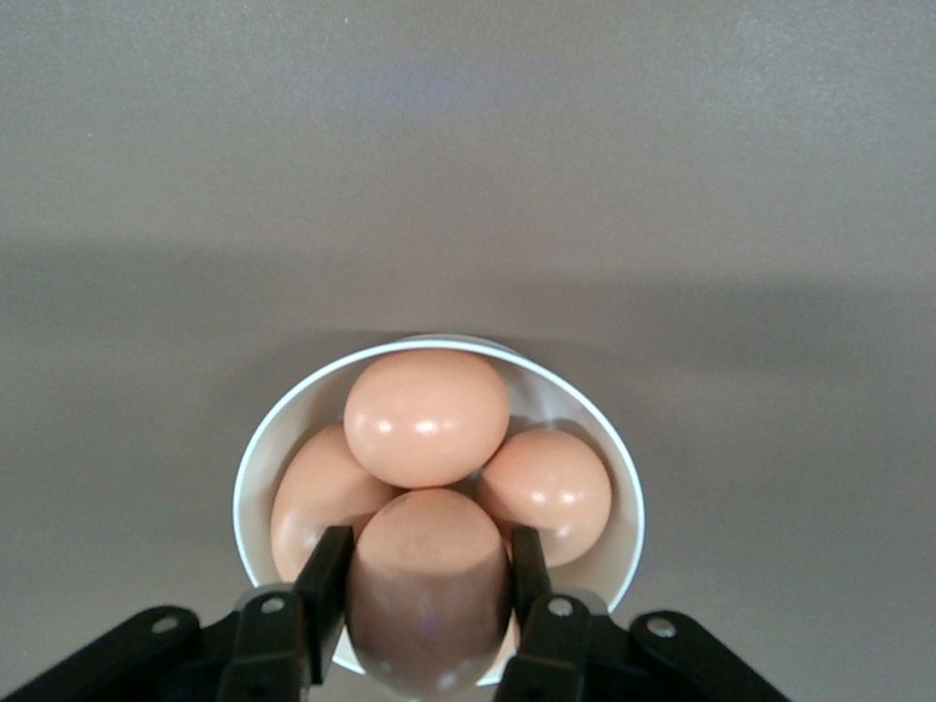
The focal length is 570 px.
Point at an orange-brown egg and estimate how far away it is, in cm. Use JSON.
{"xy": [427, 410], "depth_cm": 15.2}
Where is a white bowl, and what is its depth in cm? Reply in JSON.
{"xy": [544, 401], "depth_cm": 18.6}
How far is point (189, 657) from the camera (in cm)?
10.6
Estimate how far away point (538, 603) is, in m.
0.117
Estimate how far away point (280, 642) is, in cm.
10.5
